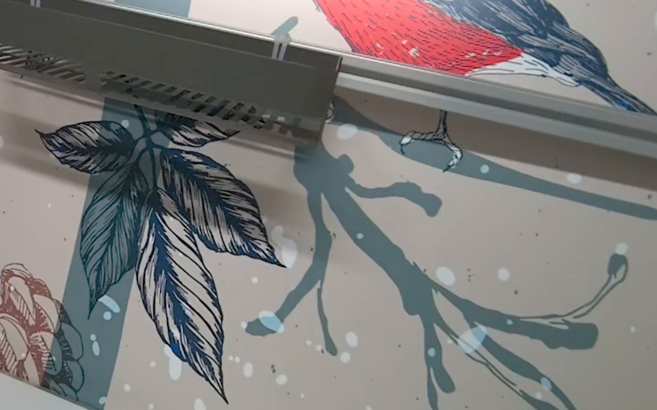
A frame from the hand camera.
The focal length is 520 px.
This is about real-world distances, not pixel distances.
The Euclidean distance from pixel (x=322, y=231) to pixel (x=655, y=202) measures 0.295 m.
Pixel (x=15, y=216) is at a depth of 0.582 m.
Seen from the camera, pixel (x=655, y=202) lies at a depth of 0.597 m.
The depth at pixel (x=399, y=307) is 0.605 m.
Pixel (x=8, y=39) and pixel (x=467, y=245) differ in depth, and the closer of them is pixel (x=8, y=39).
